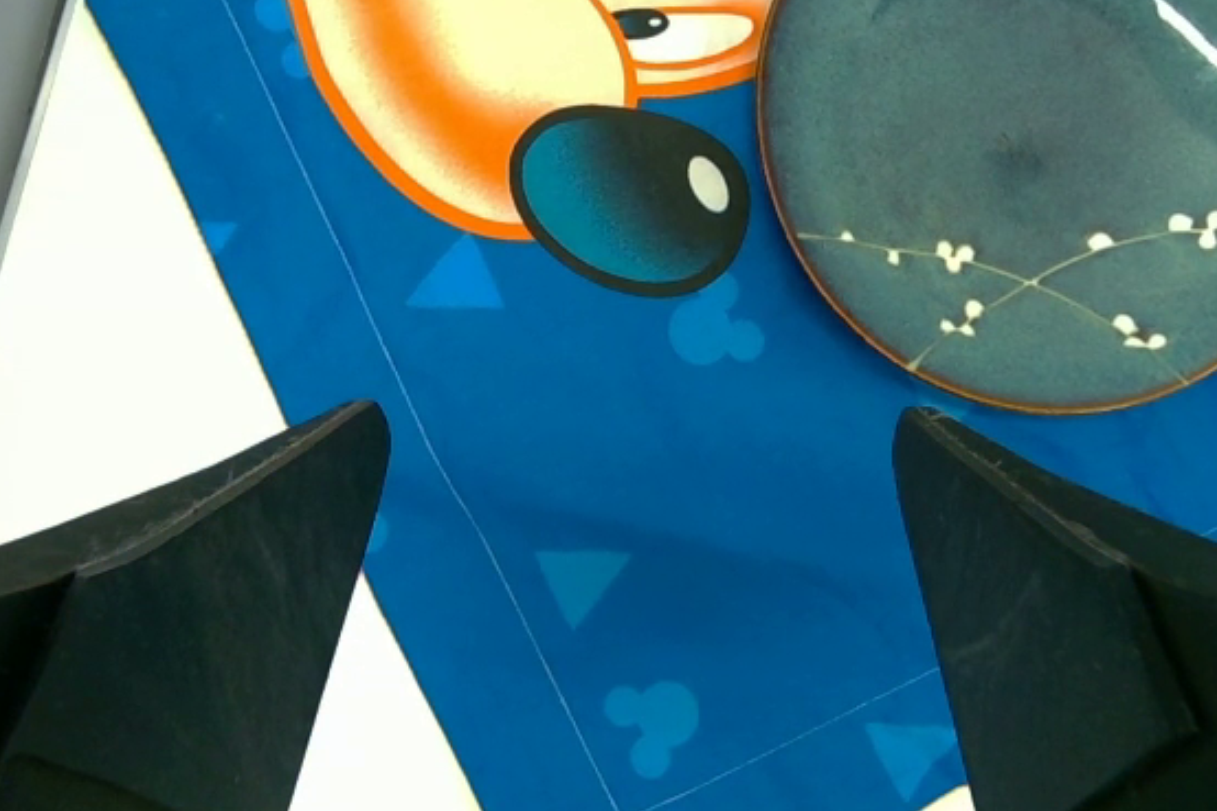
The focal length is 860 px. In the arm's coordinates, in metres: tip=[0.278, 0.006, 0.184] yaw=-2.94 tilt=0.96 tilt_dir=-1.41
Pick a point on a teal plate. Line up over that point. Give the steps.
Teal plate: at (1055, 95)
Going straight down, the gripper lands at: (627, 402)
Offset right in the picture ≈ 0.158 m
Offset up in the picture ≈ 0.116 m
Picture right, in the arm's axes = (cos(yaw), sin(yaw)) = (cos(-2.94), sin(-2.94)) = (-0.980, -0.200)
Picture up, in the arm's axes = (-sin(yaw), cos(yaw)) = (0.200, -0.980)
Move = offset right · picture right + offset up · picture up = 0.158 · (-0.980, -0.200) + 0.116 · (0.200, -0.980) = (-0.132, -0.145) m
Target = tip + move = (0.278, 0.006) + (-0.132, -0.145) = (0.146, -0.139) m
Distance to move = √((-0.132)² + (-0.145)²) = 0.196 m
Lined up before moving (within 0.02 m)? 0.196 ≥ 0.02, so no
